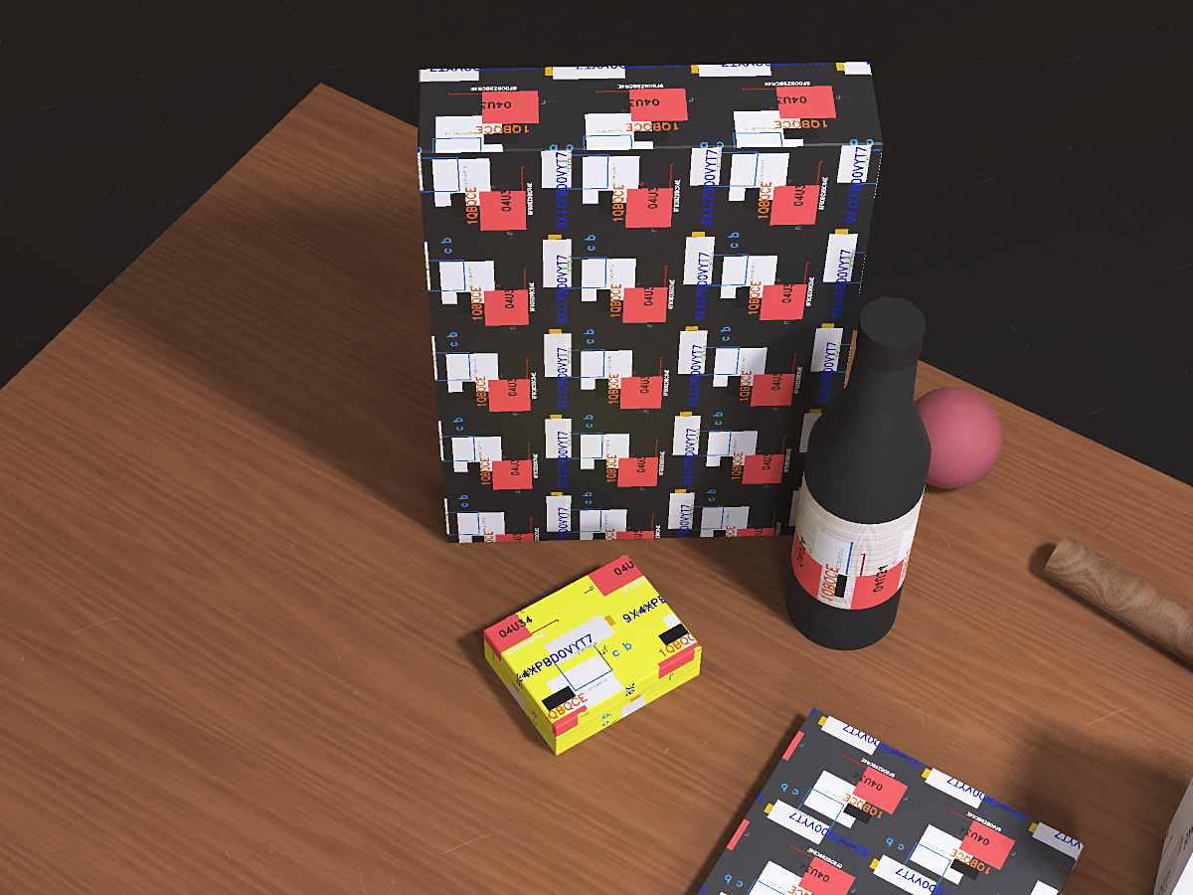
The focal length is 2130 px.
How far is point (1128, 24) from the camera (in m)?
2.446
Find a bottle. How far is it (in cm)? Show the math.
Pixel: (862, 488)
Opposite edges: (806, 460), (923, 486)
Span in pixels = √((923 - 806)² + (486 - 460)²) = 120 px
True span ≈ 5.8 cm
Distance from the camera = focal length × true span / span in pixels = 2130 × 5.8 / 120 = 103.0 cm
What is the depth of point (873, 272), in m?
2.206
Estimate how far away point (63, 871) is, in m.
1.046
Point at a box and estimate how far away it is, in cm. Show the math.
Pixel: (592, 653)
Opposite edges: (513, 696), (669, 607)
Span in pixels = √((669 - 513)² + (696 - 607)²) = 180 px
True span ≈ 9.4 cm
Distance from the camera = focal length × true span / span in pixels = 2130 × 9.4 / 180 = 111.2 cm
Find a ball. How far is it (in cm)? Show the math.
Pixel: (959, 437)
Opposite edges: (955, 387), (967, 485)
Span in pixels = √((967 - 955)² + (485 - 387)²) = 99 px
True span ≈ 5.4 cm
Distance from the camera = focal length × true span / span in pixels = 2130 × 5.4 / 99 = 116.2 cm
